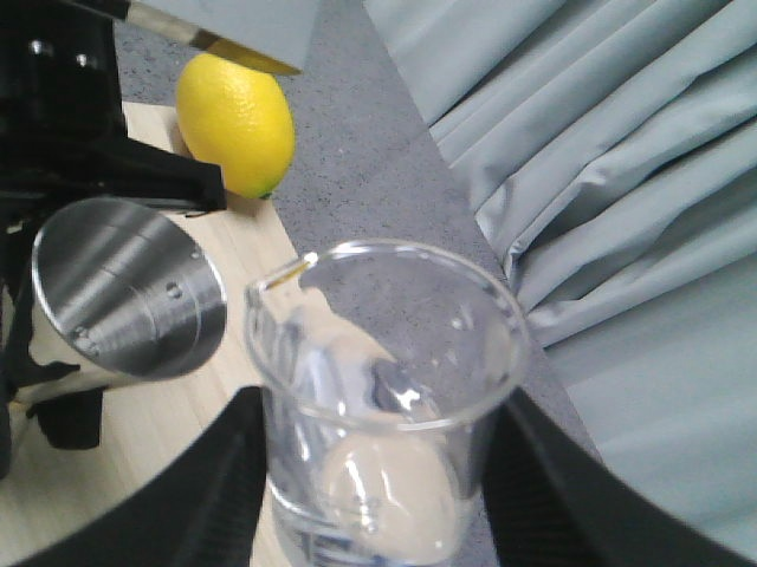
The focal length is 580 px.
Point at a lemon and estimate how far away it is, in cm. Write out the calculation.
Location: (232, 109)
Endpoints: (177, 107), (293, 148)
Size in pixels = √((293 − 177)² + (148 − 107)²) = 123 px
True size ≈ 6.7 cm
Distance from the camera = focal length × true size / size in pixels = 580 × 6.7 / 123 = 31.6 cm
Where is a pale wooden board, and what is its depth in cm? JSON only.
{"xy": [56, 490], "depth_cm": 21.7}
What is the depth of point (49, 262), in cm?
12.0
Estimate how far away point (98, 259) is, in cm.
13.4
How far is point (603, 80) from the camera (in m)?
0.57
